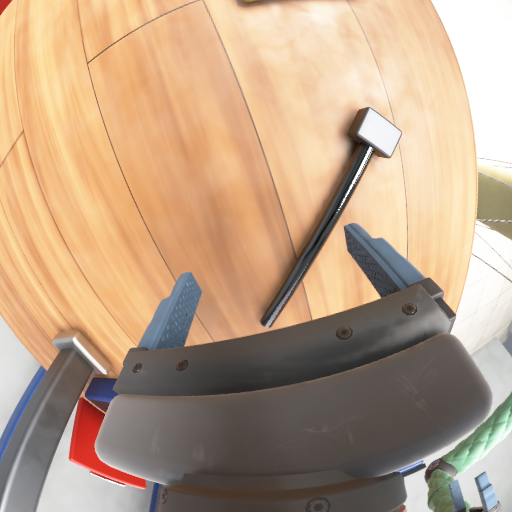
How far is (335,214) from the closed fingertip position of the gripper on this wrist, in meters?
0.077

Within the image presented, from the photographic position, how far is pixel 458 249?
0.212 meters

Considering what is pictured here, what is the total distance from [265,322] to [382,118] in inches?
9.08

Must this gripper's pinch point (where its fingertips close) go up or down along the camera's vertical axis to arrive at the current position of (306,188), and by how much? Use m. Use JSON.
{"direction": "up", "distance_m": 0.063}

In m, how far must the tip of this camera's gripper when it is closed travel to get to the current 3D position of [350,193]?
0.093

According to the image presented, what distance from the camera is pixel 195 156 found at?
6.81 inches

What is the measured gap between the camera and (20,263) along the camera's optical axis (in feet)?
0.734

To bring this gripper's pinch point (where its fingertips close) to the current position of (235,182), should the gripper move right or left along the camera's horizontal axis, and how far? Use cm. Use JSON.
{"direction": "left", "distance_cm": 2.6}

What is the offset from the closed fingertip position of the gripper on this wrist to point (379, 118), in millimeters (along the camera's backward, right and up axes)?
(17, 91, 114)

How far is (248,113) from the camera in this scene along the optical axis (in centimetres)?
15.7

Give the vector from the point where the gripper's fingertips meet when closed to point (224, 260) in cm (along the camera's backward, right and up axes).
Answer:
(-6.7, -4.0, -0.1)

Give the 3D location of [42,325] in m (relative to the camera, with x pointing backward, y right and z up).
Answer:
(-0.292, -0.443, -0.144)

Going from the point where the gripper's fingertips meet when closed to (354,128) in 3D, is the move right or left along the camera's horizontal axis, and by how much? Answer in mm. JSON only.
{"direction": "right", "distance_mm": 71}

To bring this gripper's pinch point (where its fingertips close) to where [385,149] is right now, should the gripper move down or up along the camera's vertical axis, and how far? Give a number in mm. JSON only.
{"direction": "up", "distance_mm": 91}

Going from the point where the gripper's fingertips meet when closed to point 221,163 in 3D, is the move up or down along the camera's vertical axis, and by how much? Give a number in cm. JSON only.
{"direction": "up", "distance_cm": 8.2}

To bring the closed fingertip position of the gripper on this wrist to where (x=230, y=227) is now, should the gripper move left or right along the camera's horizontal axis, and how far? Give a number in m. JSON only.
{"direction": "left", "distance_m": 0.032}

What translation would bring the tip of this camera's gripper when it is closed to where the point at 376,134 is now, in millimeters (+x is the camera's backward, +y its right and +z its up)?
(11, 88, 101)

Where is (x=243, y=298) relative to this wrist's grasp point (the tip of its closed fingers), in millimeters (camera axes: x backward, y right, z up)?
(-89, -22, -43)
